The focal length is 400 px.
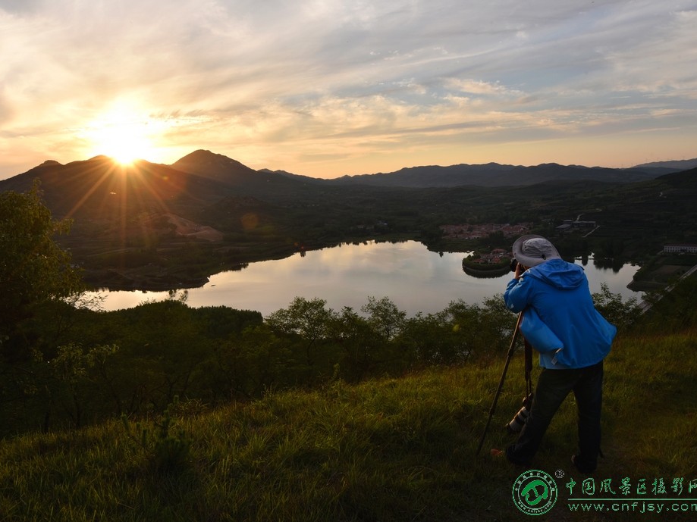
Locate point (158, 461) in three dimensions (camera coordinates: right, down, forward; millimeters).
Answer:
(-1550, 1639, 3250)

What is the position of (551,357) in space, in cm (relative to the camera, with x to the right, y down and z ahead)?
(166, 79, 333)

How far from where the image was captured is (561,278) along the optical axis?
11.1 feet

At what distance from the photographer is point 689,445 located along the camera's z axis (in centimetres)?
394

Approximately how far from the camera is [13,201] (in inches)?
334

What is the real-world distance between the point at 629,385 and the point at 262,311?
55809mm

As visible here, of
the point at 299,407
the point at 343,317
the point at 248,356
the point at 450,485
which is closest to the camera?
the point at 450,485

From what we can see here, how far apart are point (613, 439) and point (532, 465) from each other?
1.22 metres

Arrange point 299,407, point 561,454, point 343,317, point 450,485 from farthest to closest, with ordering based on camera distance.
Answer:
point 343,317
point 299,407
point 561,454
point 450,485

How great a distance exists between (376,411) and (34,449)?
11.2 ft

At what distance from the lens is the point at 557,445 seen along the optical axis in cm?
410

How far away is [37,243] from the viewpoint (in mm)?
8187

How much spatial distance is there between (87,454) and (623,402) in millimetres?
6024

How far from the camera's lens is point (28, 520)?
2.59 meters

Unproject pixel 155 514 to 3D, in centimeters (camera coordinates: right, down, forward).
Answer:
(-133, 175, 274)

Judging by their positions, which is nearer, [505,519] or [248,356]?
[505,519]

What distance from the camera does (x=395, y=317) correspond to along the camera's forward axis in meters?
26.9

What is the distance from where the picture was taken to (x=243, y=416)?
14.9 feet

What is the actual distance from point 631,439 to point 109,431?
18.0ft

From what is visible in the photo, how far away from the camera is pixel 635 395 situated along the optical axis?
5.43 metres

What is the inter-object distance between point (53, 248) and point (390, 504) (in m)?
9.35

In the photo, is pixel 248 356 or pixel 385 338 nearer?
pixel 248 356

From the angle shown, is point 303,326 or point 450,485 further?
point 303,326
